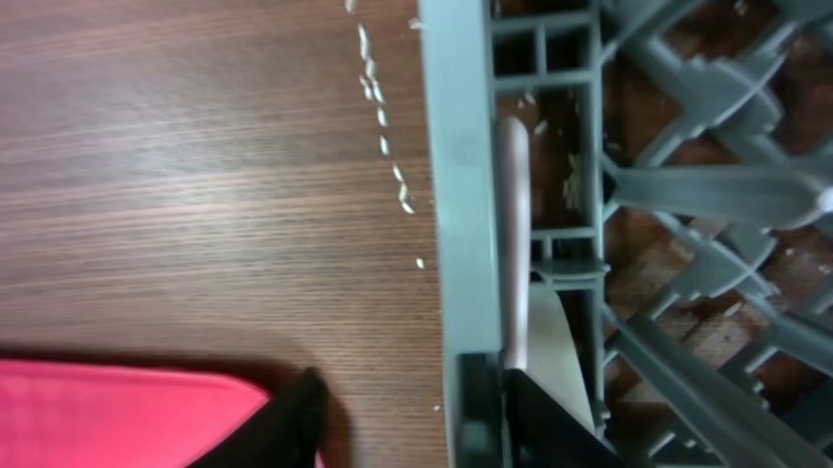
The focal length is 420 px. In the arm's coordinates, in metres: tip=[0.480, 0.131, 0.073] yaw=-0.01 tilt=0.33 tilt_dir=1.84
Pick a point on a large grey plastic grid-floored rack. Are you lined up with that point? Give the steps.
Large grey plastic grid-floored rack: at (462, 195)
Where the gripper would land: (431, 296)
Error right in the picture: about 0.011 m
Error up in the picture: about 0.043 m
Picture right, in the arm's axes = (cos(yaw), sin(yaw)) = (cos(-0.01), sin(-0.01)) = (1.000, -0.010)
Picture up, in the arm's axes = (-sin(yaw), cos(yaw)) = (0.010, 1.000)
Move = error right * picture right + error up * picture up = 0.011 * (1.000, -0.010) + 0.043 * (0.010, 1.000) = (0.011, 0.043) m
New position = tip + move = (0.480, 0.131) + (0.011, 0.043) = (0.491, 0.174) m
Length of the move = sqrt(0.011^2 + 0.043^2) = 0.044 m
Lined up (within 0.02 m)? 0.044 >= 0.02, so no
